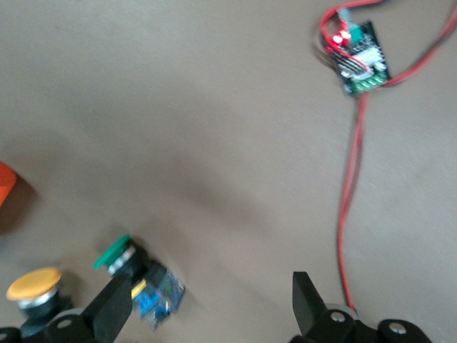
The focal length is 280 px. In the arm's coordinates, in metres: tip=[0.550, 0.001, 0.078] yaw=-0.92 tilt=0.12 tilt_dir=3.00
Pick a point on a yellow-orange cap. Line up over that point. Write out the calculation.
Yellow-orange cap: at (31, 283)
Going straight down, the gripper lands at: (228, 226)
Offset right in the picture ≈ -0.173 m
Offset up in the picture ≈ -0.046 m
Picture right, in the arm's axes = (cos(yaw), sin(yaw)) = (cos(-0.92), sin(-0.92)) = (0.606, -0.796)
Picture up, in the arm's axes = (-sin(yaw), cos(yaw)) = (0.796, 0.606)
Move = offset right × picture right + offset up × picture up = -0.173 × (0.606, -0.796) + (-0.046) × (0.796, 0.606) = (-0.141, 0.110) m
Goal = tip + move = (0.550, 0.001) + (-0.141, 0.110) = (0.409, 0.111) m
Distance to move = √((-0.141)² + 0.110²) = 0.179 m
Already lined up (within 0.02 m)? 0.179 ≥ 0.02, so no
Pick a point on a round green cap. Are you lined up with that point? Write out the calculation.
Round green cap: at (113, 251)
Going straight down, the gripper lands at: (228, 226)
Offset right in the picture ≈ -0.095 m
Offset up in the picture ≈ -0.014 m
Picture right, in the arm's axes = (cos(yaw), sin(yaw)) = (cos(-0.92), sin(-0.92)) = (0.606, -0.796)
Picture up, in the arm's axes = (-sin(yaw), cos(yaw)) = (0.796, 0.606)
Move = offset right × picture right + offset up × picture up = -0.095 × (0.606, -0.796) + (-0.014) × (0.796, 0.606) = (-0.069, 0.067) m
Goal = tip + move = (0.550, 0.001) + (-0.069, 0.067) = (0.481, 0.068) m
Distance to move = √((-0.069)² + 0.067²) = 0.096 m
Lined up (within 0.02 m)? 0.096 ≥ 0.02, so no
